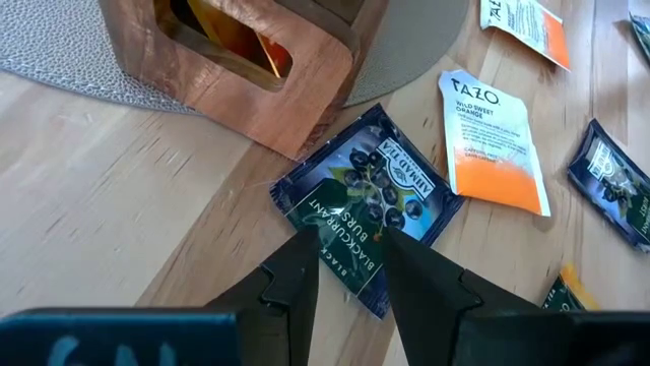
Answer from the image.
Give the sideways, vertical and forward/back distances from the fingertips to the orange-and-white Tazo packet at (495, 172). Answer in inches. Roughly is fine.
Right 3 inches, then up 0 inches, then forward 3 inches

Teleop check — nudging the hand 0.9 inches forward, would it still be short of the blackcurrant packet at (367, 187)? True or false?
True

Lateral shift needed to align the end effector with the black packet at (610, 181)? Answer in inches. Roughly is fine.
Right 7 inches

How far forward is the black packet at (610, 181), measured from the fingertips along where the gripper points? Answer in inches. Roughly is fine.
4 inches

